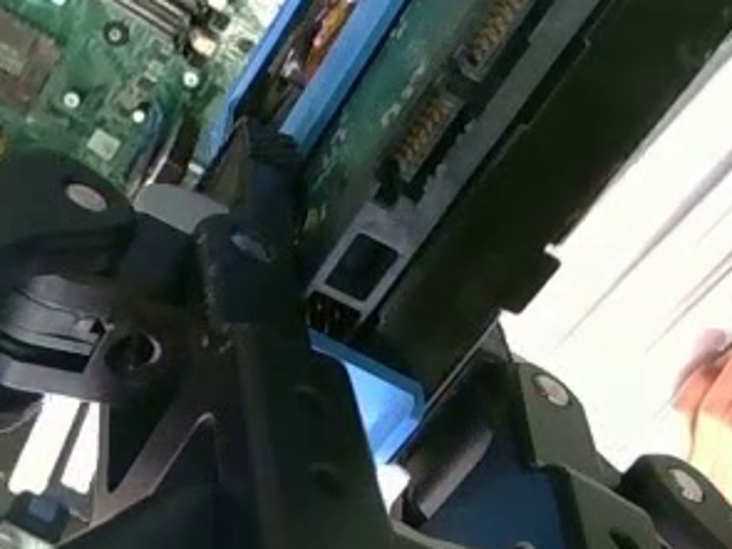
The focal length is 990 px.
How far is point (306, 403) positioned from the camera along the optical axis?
92 millimetres

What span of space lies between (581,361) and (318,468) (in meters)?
0.477

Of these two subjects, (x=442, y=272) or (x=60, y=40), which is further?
(x=60, y=40)

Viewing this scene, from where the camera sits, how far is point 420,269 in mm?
130

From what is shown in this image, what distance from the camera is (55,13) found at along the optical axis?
1.400 feet

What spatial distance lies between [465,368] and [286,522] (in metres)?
0.062

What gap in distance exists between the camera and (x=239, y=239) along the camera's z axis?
12.1 cm

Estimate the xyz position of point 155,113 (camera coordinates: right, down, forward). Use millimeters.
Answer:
(-97, -74, 445)

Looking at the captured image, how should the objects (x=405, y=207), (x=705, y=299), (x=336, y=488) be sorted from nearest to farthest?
(x=336, y=488) < (x=405, y=207) < (x=705, y=299)

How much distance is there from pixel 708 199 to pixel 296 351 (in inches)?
17.03

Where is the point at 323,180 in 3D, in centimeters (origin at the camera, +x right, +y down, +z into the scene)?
(-0.6, -1.3, 14.1)

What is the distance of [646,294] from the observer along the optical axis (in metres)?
0.522

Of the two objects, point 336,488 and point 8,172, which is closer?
point 336,488

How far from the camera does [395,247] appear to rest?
12.8cm

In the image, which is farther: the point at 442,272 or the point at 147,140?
the point at 147,140

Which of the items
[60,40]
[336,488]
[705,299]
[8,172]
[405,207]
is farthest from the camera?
[705,299]

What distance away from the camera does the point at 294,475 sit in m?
0.082

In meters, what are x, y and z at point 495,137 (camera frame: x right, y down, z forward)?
(0.016, -0.017, 0.123)

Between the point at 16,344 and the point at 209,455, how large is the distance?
0.096 feet

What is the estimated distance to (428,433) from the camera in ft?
0.448

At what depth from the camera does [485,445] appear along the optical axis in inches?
5.08

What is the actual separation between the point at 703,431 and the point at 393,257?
0.429 m

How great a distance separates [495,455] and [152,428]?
0.142 ft
